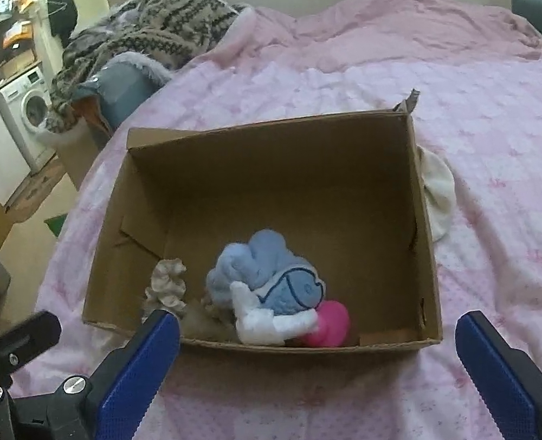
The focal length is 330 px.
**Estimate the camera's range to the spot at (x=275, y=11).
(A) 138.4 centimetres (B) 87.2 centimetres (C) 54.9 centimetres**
A

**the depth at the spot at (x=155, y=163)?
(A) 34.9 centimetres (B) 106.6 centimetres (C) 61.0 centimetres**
A

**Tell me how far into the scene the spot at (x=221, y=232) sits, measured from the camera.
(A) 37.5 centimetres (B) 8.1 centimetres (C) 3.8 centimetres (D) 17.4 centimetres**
A

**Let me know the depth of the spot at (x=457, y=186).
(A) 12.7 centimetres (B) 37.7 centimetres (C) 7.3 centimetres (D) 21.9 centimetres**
B

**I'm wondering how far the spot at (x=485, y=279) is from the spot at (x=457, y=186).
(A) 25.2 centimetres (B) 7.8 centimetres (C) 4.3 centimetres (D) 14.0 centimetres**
D

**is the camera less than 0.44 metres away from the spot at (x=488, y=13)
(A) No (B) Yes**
A

